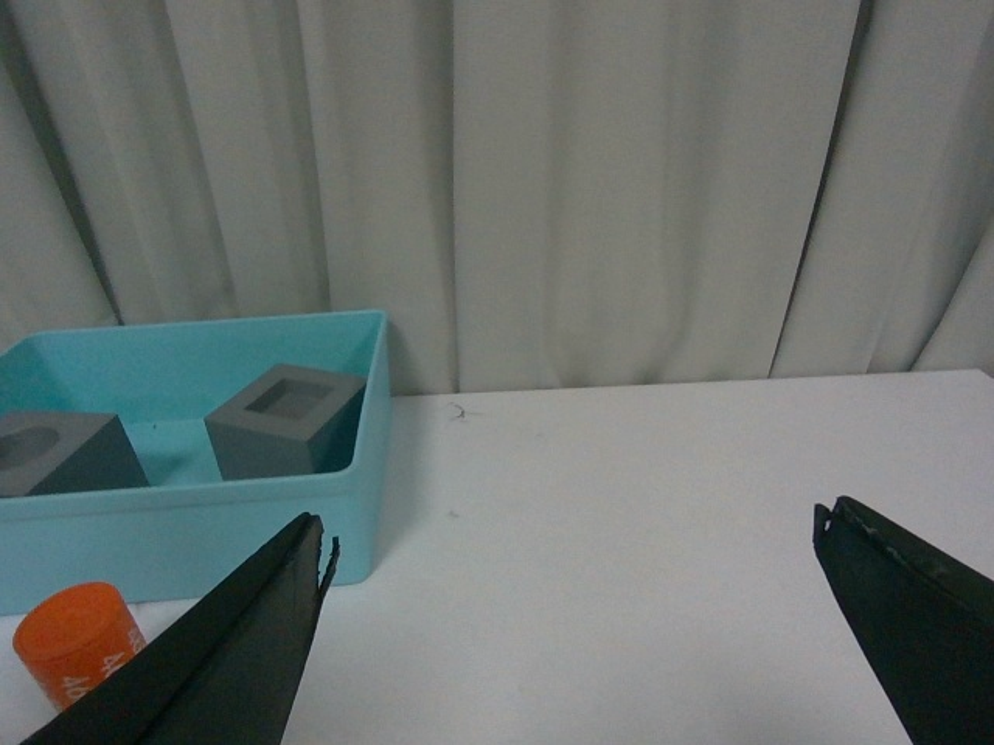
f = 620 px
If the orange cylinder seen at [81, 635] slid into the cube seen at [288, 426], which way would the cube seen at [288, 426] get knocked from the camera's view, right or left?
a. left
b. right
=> b.
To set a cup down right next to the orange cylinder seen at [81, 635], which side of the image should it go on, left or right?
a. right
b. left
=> b.
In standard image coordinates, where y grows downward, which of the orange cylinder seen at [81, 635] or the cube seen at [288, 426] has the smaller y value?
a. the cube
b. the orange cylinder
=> a.
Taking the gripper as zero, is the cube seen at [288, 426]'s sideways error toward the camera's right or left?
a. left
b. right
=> a.
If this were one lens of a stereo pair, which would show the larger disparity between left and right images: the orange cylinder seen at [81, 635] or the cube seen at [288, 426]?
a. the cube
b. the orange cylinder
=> b.
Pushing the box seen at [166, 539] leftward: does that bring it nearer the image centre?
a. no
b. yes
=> a.
